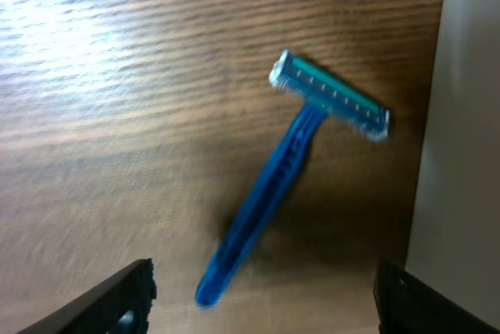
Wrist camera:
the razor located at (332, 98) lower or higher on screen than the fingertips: Higher.
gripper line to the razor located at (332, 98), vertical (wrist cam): 4.6 cm up.
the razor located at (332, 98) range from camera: 11.1 cm.
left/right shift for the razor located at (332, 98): 2.5 cm to the right.
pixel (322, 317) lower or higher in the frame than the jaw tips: Lower.
